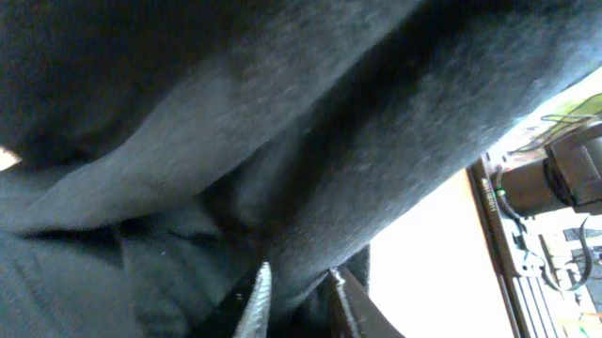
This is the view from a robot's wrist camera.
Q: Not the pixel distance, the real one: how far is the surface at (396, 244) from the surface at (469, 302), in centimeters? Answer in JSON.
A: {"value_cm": 11.3}
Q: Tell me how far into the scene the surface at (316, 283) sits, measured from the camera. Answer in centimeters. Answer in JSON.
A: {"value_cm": 9.7}
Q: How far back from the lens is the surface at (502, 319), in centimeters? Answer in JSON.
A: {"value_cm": 34.7}
